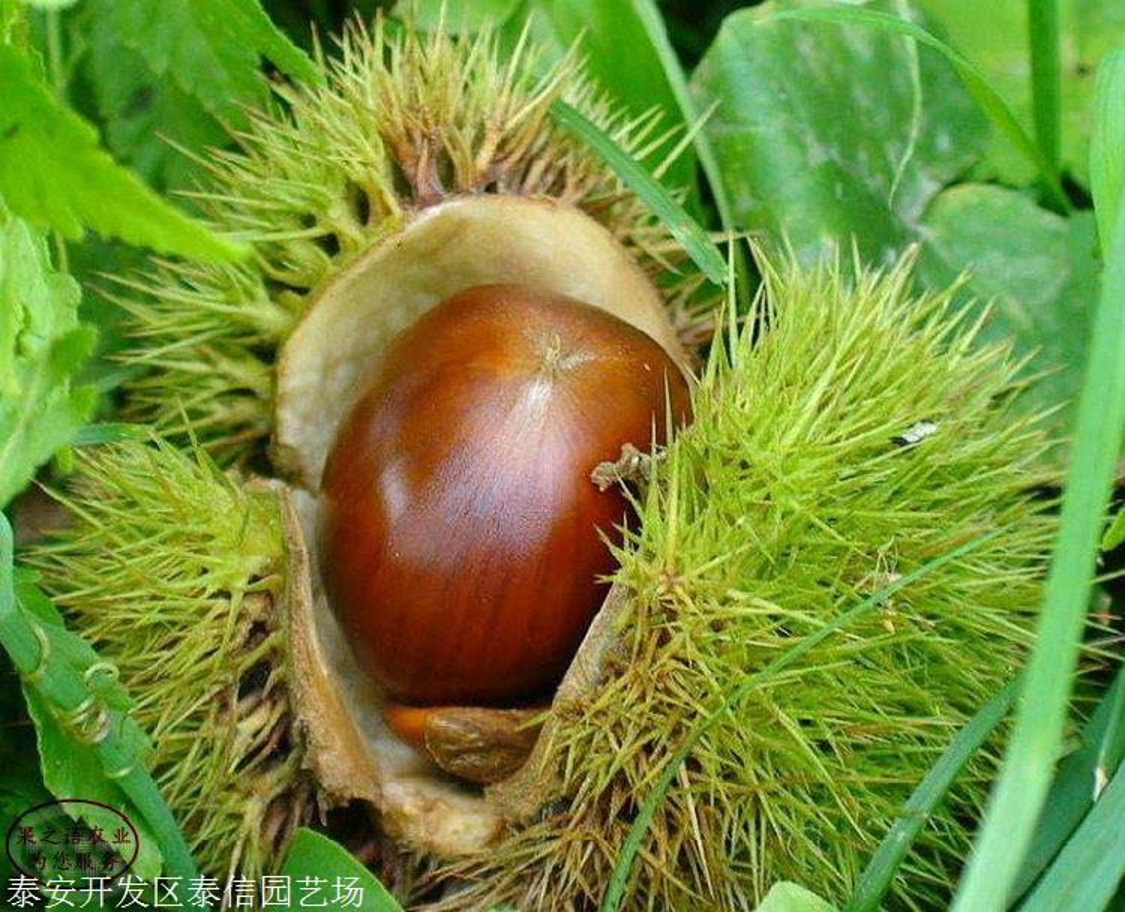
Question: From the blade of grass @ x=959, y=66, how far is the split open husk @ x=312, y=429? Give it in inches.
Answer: Looks like 2.3 inches.

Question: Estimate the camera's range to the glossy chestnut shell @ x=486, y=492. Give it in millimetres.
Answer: Looks like 141 millimetres.

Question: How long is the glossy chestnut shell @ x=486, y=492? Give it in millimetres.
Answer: I'd guess 31 millimetres.

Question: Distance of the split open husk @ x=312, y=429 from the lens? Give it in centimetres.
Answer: 16.3 centimetres.

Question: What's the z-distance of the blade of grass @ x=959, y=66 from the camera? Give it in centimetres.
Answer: Depth: 15.1 centimetres.

